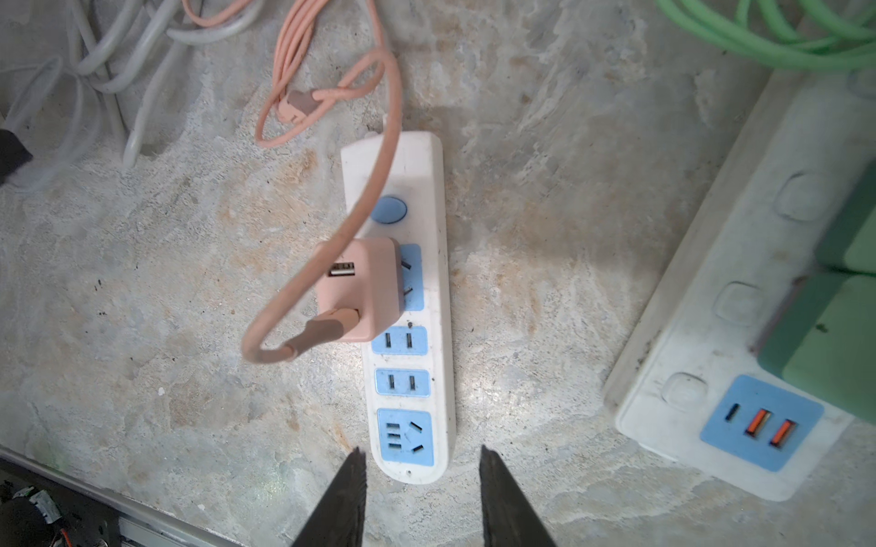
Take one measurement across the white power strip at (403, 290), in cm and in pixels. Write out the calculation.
Actual size ≈ 18.4 cm
Edges: (397, 148), (413, 483)
Size in pixels = sqrt((413 - 397)^2 + (483 - 148)^2) = 335 px
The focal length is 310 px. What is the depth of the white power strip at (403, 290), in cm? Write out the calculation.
Depth = focal length * actual size / size in pixels = 310 * 18.4 / 335 = 17.0 cm
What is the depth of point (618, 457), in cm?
18.7
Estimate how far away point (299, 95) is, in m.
0.19
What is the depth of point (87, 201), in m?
0.26
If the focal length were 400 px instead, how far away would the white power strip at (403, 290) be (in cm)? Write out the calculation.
Depth = focal length * actual size / size in pixels = 400 * 18.4 / 335 = 22.0 cm
